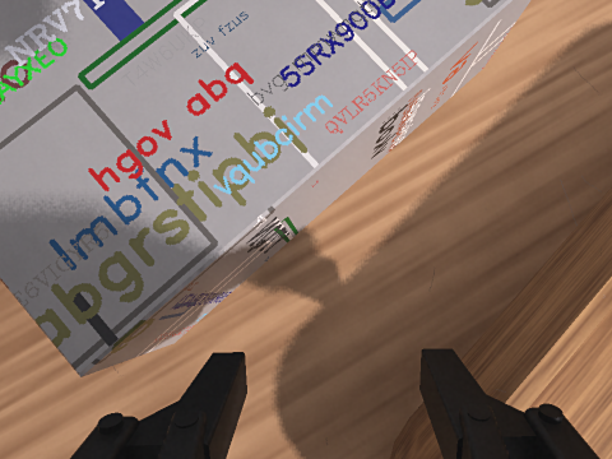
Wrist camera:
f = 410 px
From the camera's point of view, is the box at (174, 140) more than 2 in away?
yes
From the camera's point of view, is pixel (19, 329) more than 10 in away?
no
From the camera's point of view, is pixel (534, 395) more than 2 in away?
yes
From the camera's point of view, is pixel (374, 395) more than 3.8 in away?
yes
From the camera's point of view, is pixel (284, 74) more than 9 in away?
no
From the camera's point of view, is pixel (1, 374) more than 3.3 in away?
yes
